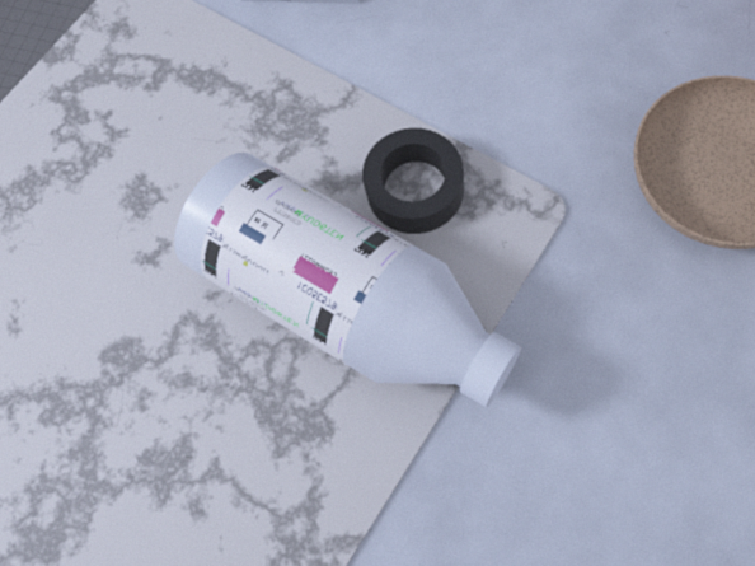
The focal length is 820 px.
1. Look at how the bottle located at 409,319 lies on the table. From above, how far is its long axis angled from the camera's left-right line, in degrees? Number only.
33
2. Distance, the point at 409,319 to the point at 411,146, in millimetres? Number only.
112
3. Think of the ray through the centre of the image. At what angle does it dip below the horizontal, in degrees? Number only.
69
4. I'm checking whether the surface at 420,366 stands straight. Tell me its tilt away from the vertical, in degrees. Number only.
30
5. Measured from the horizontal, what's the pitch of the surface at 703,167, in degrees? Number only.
0
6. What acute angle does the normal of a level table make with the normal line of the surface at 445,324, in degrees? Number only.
30
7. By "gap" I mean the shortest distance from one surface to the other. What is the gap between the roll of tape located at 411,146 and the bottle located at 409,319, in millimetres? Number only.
14
